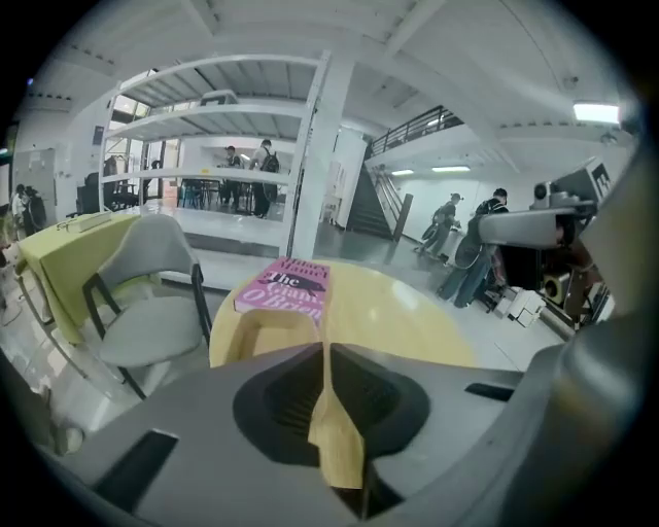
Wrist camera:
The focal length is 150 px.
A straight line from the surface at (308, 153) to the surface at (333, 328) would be 1431 mm long.
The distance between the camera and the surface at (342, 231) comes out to 3493 mm.
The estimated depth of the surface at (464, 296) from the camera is 1768 mm.
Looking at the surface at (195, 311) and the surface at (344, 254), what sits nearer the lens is the surface at (195, 311).
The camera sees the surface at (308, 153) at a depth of 1196 mm.
